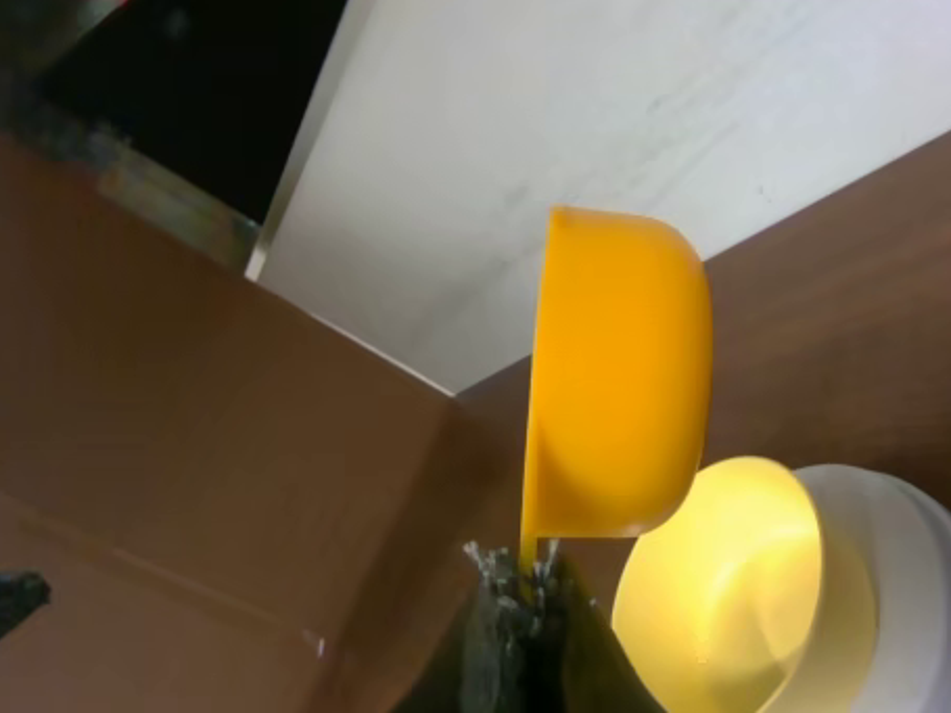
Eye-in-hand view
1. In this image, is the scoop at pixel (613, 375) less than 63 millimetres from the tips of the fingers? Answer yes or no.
Yes
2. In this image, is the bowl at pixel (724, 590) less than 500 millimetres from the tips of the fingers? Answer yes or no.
Yes
